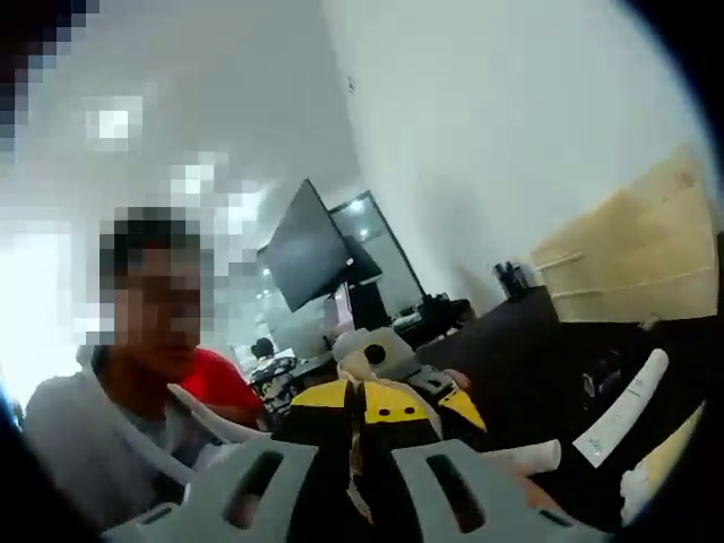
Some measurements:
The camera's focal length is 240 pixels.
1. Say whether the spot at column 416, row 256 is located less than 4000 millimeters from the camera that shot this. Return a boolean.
true
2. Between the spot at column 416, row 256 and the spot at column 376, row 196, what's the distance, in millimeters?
865
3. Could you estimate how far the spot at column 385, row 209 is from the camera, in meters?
2.576
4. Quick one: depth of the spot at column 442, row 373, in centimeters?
21.6
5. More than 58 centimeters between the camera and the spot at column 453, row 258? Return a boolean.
true
